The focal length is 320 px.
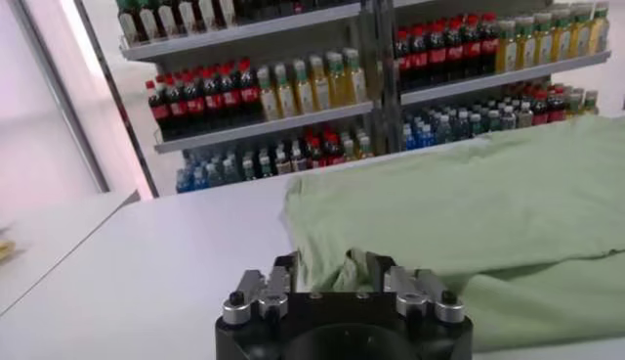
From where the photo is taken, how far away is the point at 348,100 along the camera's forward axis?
1.276m

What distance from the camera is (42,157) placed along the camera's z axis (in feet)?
5.667

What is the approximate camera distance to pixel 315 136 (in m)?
1.393

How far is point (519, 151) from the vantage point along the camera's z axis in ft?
1.530

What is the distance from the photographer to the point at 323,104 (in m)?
1.262

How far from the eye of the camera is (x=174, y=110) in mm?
1199

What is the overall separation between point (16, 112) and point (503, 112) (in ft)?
7.715

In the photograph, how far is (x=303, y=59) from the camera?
129.4cm

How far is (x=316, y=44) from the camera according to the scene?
1.428 metres

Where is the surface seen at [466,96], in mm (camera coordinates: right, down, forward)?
(709, -408, 1502)

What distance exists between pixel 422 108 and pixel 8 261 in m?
1.471

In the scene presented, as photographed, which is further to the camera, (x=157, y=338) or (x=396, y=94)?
(x=396, y=94)

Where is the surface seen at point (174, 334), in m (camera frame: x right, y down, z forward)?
(-0.117, 0.124, 0.262)

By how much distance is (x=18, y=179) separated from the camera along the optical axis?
173.1 cm

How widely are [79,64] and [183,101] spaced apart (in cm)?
94.3

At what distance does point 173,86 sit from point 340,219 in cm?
105.8

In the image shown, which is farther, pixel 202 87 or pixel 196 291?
pixel 202 87

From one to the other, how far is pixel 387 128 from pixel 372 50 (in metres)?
0.289

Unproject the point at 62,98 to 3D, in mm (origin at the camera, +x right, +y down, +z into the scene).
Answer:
(-1323, -442, 1655)

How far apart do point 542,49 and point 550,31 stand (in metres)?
0.066

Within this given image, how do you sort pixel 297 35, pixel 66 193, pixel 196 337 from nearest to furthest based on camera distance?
pixel 196 337 < pixel 297 35 < pixel 66 193

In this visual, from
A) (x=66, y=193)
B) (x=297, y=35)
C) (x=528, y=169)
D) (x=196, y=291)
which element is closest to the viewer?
(x=196, y=291)

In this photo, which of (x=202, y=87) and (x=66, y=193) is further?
(x=66, y=193)
